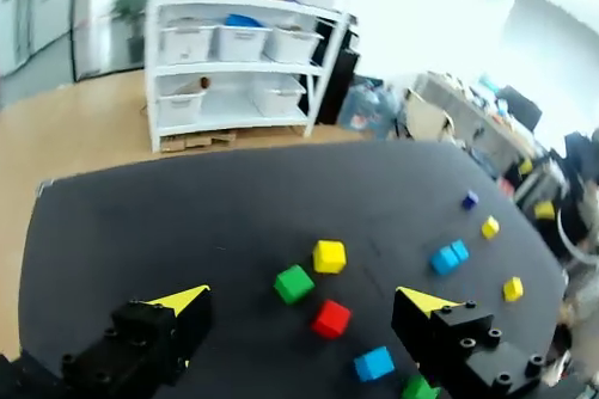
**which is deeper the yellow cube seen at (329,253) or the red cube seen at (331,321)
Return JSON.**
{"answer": "yellow cube"}

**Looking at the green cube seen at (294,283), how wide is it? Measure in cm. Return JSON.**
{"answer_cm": 3.8}

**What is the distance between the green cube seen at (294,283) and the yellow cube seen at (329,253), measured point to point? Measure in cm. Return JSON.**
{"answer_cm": 6.3}

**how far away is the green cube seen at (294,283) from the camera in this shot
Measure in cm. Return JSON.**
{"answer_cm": 26.6}

